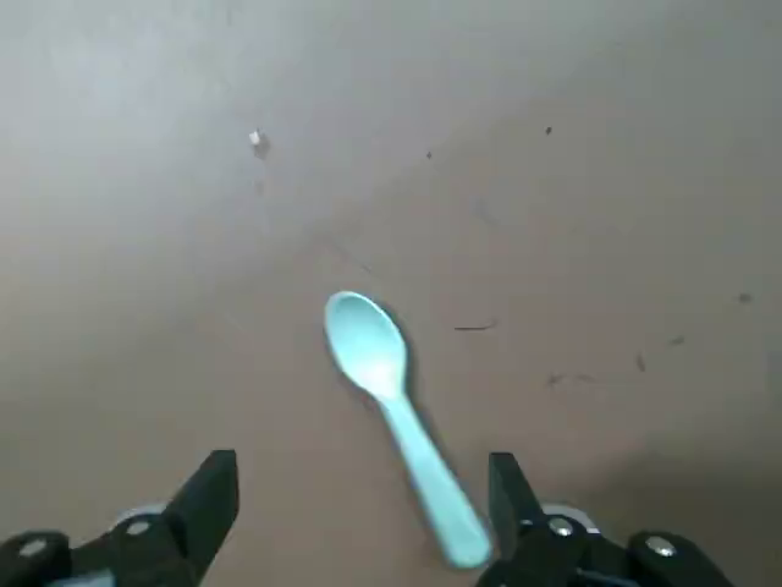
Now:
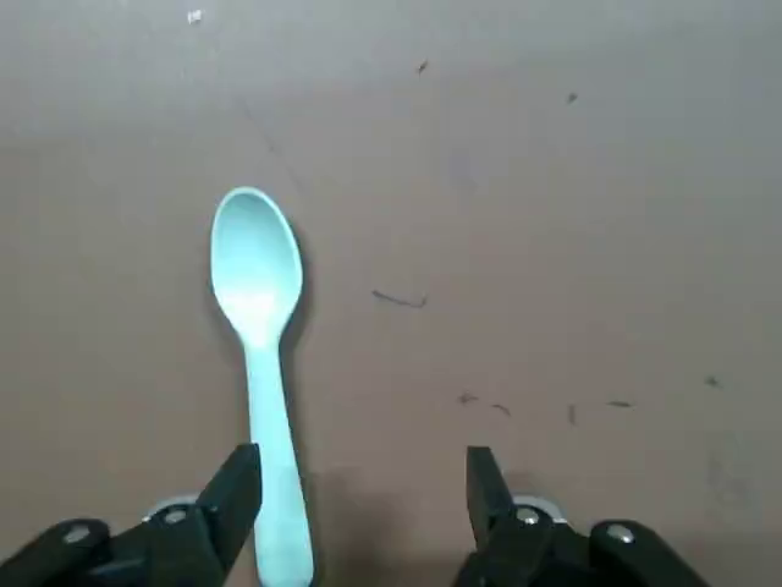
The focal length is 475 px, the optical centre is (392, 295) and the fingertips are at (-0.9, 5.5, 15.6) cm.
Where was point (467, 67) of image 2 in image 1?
[462, 141]
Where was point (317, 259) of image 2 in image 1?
[407, 321]
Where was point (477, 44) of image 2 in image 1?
[462, 121]
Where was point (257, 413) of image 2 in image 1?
[406, 445]
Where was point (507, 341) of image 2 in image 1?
[569, 326]
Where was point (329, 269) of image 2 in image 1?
[419, 324]
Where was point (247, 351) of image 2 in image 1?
[384, 405]
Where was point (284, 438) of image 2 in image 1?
[432, 455]
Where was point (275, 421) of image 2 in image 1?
[421, 447]
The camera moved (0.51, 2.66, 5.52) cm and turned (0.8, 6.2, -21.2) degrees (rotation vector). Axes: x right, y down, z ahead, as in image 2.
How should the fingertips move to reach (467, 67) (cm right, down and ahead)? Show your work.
In image 1: (462, 141)
Lens distortion: small
With the camera's turn undone = (462, 141) rotated by (-0.8, -6.2, 21.2) degrees = (460, 176)
Shift in y = 176 - 67 = 109 px
Pixels from centre = 176 - 295 = -119 px
Depth = (focal length · move down - pixels from centre · move ahead) / shift = (475 · 2.66 - (-119) · 5.52) / 109 = (1263.5 - (-656.88)) / 109 = 1920.38 / 109 = 17.6 cm
Right of the camera = (x - centre x) · depth / focal length = (467 - 392) · 17.6 / 475 = 2.8 cm
Down from the camera = (y - centre y) · depth / focal length = (67 - 295) · 17.6 / 475 = -8.4 cm
From the fingertips = (right, down, depth) - fingertips = (2.8, -8.4, 17.6) - (-0.9, 5.5, 15.6) = (3.7, -13.9, 2.0) cm
Is that point where the fingertips would close? no
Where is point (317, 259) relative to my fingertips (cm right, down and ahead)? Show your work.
In image 1: (407, 321)
Lens distortion: small
With the camera's turn undone = (407, 321) rotated by (-0.8, -6.2, 21.2) degrees = (345, 322)
Shift in y = 322 - 259 = 63 px
Pixels from centre = 322 - 295 = 27 px
Depth = (focal length · move down - pixels from centre · move ahead) / shift = (475 · 2.66 - 27 · 5.52) / 63 = (1263.5 - 149.04) / 63 = 1114.46 / 63 = 17.7 cm
Right of the camera = (x - centre x) · depth / focal length = (317 - 392) · 17.7 / 475 = -2.8 cm
Down from the camera = (y - centre y) · depth / focal length = (259 - 295) · 17.7 / 475 = -1.3 cm
From the fingertips = (right, down, depth) - fingertips = (-2.8, -1.3, 17.7) - (-0.9, 5.5, 15.6) = (-1.9, -6.8, 2.1) cm
Is that point where the fingertips would close? no
